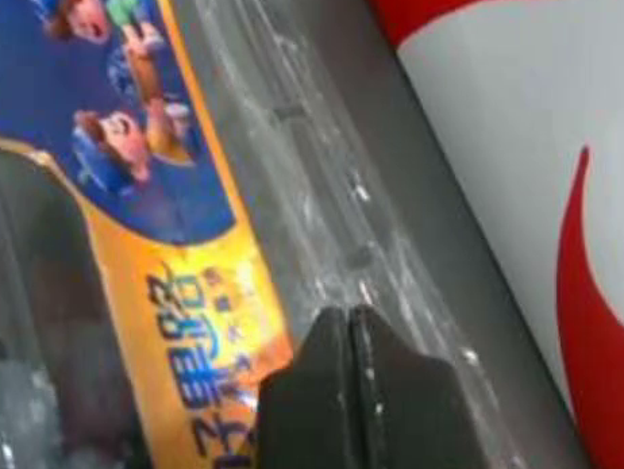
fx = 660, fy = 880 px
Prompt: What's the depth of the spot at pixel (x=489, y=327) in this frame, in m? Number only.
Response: 0.256

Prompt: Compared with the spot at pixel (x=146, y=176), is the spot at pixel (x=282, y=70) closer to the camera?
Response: Nope.

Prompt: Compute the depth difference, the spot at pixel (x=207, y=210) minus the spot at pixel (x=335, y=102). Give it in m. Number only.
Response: -0.128

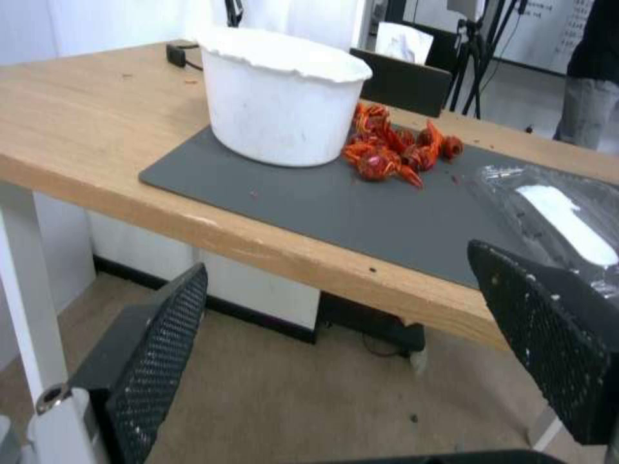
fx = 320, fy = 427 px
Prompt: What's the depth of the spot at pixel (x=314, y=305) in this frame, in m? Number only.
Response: 1.177

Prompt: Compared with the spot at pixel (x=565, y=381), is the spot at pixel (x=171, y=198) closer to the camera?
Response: Nope.

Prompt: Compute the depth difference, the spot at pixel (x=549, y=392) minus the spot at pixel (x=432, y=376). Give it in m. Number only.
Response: -1.152

